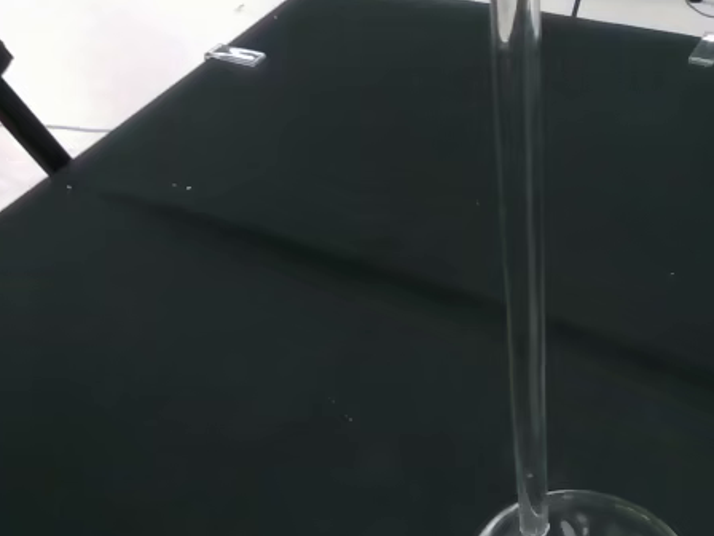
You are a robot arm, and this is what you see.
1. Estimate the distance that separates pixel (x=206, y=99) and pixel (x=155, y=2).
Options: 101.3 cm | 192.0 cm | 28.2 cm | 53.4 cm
192.0 cm
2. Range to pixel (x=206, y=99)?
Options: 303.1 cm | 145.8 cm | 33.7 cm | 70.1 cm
70.1 cm
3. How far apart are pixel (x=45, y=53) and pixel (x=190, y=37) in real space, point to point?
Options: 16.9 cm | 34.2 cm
34.2 cm
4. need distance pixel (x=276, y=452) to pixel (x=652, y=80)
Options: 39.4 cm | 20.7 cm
39.4 cm
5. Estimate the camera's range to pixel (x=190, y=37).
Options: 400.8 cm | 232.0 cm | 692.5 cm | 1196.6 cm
232.0 cm
